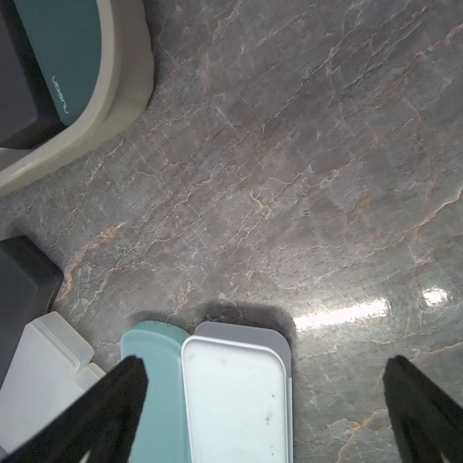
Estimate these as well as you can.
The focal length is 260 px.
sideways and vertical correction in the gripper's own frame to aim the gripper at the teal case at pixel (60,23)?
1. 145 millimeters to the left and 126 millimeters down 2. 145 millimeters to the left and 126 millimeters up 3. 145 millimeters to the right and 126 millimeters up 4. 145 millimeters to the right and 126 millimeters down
2. 145 millimeters to the left and 126 millimeters up
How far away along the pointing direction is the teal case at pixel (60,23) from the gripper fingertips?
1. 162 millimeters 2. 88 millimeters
1. 162 millimeters
